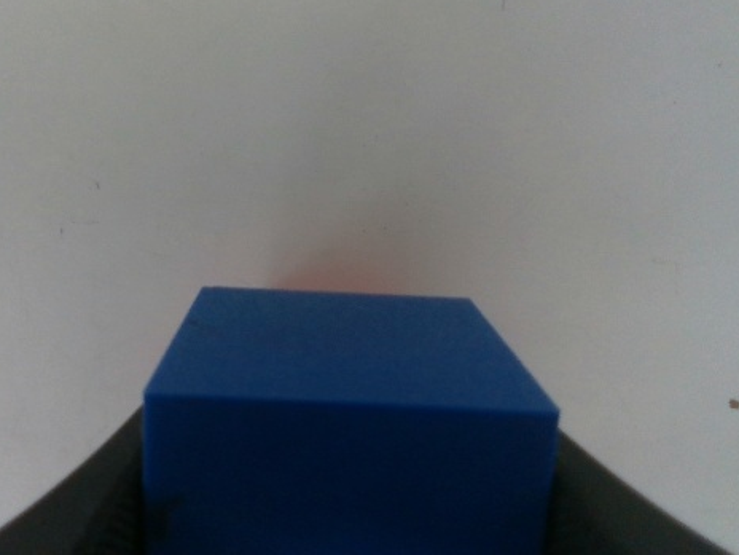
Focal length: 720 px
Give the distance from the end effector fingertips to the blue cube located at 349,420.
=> Right now, the blue cube located at 349,420 is 2.2 cm from the gripper tips.
